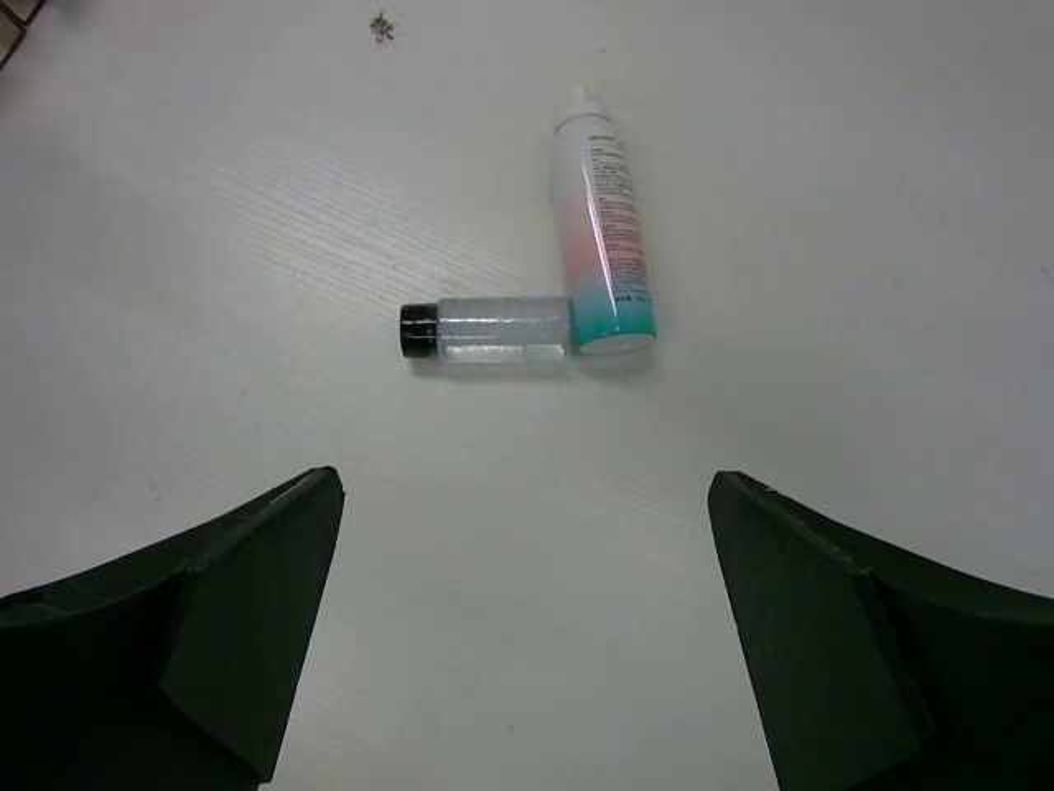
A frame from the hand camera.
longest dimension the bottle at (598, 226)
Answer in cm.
Best guess, 15.4 cm.
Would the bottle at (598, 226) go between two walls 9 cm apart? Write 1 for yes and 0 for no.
1
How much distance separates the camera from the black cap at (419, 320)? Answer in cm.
Its depth is about 33.8 cm.
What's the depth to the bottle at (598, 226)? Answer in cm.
Maybe 33.8 cm.
